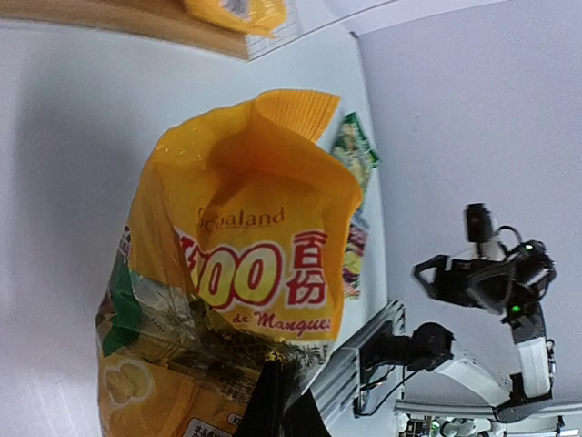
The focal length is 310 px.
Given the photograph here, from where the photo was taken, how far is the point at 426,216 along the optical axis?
696 mm

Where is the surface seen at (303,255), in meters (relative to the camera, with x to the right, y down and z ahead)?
(0.006, 0.013, 0.091)

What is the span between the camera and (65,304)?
0.515ft

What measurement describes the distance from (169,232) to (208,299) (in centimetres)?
2.7

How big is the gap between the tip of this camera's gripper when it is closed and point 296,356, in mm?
16

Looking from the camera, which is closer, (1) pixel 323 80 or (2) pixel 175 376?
(2) pixel 175 376

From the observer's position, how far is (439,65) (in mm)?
664

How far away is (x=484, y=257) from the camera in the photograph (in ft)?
1.198

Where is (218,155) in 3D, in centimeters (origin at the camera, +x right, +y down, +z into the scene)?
(-2.3, -2.1, 11.2)

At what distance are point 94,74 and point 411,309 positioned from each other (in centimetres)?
78.5

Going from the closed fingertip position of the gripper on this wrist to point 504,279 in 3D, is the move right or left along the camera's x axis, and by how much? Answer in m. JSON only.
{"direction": "right", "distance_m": 0.275}

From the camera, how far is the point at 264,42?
0.371m

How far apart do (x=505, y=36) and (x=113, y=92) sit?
2.815ft

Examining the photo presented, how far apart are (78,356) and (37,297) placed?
4.8cm

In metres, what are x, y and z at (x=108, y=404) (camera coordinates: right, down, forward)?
(-0.067, 0.074, 0.091)

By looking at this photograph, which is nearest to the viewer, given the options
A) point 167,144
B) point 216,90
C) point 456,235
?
point 167,144

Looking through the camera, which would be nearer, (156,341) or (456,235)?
(156,341)

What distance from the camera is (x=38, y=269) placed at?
0.478ft

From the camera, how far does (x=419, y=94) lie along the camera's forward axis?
0.700 meters

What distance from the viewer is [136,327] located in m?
0.098

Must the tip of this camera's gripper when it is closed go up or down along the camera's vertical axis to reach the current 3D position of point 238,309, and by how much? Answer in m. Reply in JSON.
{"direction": "up", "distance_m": 0.023}

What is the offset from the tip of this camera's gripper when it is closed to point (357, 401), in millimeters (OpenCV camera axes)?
(137, 288, 387)

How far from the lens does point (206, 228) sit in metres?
0.102

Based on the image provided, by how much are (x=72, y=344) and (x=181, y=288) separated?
5.17 inches

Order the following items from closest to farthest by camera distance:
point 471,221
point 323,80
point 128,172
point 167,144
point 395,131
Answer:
1. point 167,144
2. point 128,172
3. point 471,221
4. point 323,80
5. point 395,131

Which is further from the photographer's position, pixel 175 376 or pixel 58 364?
pixel 58 364

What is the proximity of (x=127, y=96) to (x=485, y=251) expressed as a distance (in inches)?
17.89
